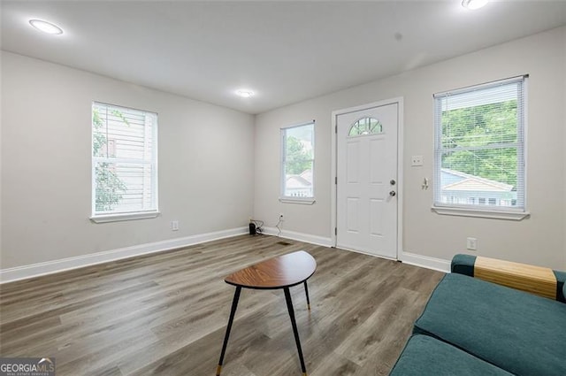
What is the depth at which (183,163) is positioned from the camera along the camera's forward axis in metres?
4.12

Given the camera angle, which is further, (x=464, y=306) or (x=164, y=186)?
(x=164, y=186)

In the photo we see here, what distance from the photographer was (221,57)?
282cm

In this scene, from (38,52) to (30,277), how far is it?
8.24 ft

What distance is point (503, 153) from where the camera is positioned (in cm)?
261

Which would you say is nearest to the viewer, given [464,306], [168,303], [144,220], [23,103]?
[464,306]

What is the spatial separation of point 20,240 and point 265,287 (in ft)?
10.4

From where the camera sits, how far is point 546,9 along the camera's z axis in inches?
80.8

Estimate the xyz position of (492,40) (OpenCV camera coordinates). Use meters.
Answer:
(2.16, -1.53, 2.51)

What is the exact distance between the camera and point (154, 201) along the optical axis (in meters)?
3.82

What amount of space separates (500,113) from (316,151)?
2.39m

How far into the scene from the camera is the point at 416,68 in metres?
3.12

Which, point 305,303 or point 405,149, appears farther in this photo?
point 405,149

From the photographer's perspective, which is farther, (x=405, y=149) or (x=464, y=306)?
(x=405, y=149)

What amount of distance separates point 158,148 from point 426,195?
390 cm

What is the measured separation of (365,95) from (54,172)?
4.20 metres

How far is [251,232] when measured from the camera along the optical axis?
4.98 metres

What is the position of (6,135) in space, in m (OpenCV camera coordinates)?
(-3.01, -0.57, 2.65)

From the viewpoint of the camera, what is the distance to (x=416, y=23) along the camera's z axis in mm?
2223

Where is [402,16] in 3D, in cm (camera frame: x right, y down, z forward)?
(105, -150, 212)

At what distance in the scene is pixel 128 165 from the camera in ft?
11.6

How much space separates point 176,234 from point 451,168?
407 centimetres

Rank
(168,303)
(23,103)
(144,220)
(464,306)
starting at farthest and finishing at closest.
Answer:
(144,220), (23,103), (168,303), (464,306)
